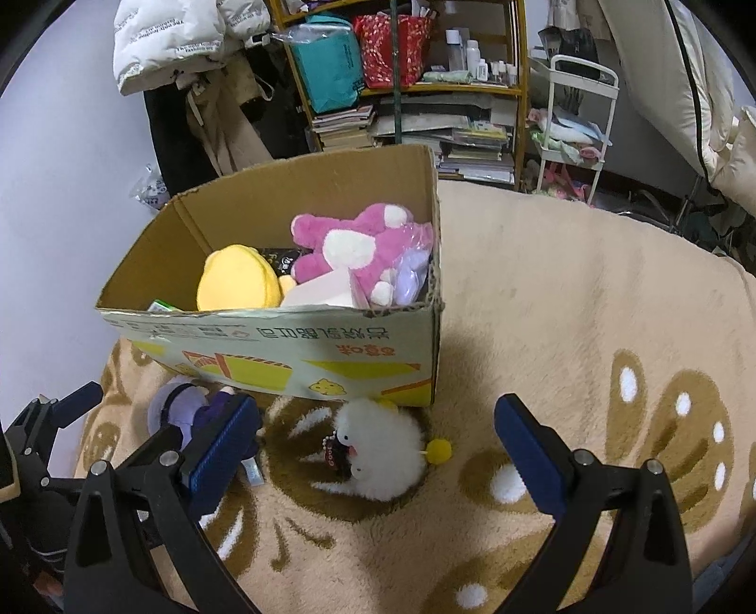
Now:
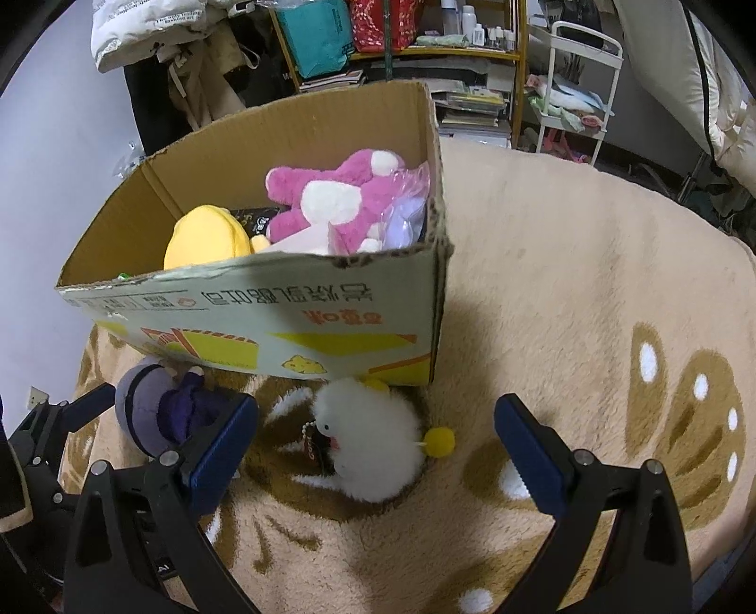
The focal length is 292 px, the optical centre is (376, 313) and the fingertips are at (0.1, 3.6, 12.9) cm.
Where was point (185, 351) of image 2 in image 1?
[220, 373]
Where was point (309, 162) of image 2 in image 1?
[329, 210]
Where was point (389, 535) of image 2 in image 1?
[396, 531]
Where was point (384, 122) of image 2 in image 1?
[396, 179]
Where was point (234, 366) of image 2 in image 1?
[264, 388]
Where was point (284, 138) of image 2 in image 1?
[308, 188]
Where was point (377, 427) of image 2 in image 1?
[388, 437]
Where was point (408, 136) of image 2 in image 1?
[416, 192]
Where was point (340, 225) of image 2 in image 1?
[357, 269]
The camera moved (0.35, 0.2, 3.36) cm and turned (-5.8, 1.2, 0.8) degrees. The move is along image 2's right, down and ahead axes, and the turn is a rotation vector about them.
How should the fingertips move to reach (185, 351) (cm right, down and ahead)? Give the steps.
Match in image 1: (220, 373)
Lens distortion: too large to triangulate
Depth ≈ 15.3 cm
Right of the camera ≈ -11.9 cm
Down from the camera ≈ 2.3 cm
Offset = (right, down, depth) − fingertips = (-11.9, 2.3, 15.3) − (0.1, 3.6, 12.9) = (-12.0, -1.3, 2.4) cm
Between the fingers? no
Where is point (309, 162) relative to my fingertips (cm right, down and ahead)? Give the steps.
Match in image 1: (329, 210)
Lens distortion: too large to triangulate
Depth ≈ 18.6 cm
Right of the camera ≈ -4.9 cm
Down from the camera ≈ -10.9 cm
Offset = (right, down, depth) − fingertips = (-4.9, -10.9, 18.6) − (0.1, 3.6, 12.9) = (-5.0, -14.5, 5.7) cm
Between the fingers? no
